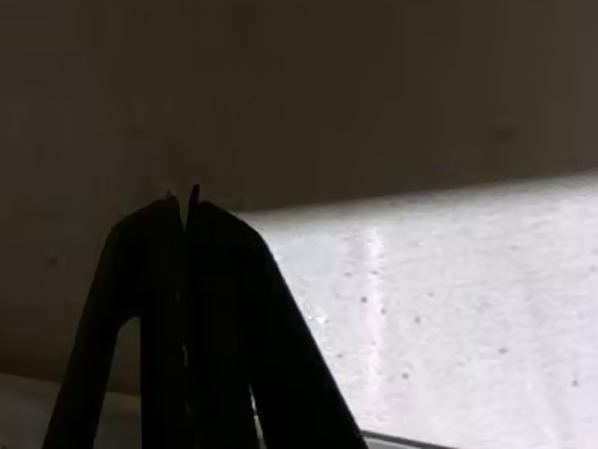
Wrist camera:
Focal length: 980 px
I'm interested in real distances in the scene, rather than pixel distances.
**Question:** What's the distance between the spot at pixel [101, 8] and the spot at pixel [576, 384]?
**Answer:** About 9.2 cm.

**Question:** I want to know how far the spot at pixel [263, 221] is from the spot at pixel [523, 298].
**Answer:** About 4.0 cm.

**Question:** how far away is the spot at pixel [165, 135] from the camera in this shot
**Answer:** About 15.2 cm.

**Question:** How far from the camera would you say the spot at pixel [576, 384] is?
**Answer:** About 15.6 cm.

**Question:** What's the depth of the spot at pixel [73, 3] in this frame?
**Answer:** About 15.1 cm.

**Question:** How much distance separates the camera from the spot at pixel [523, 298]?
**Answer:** About 15.7 cm.

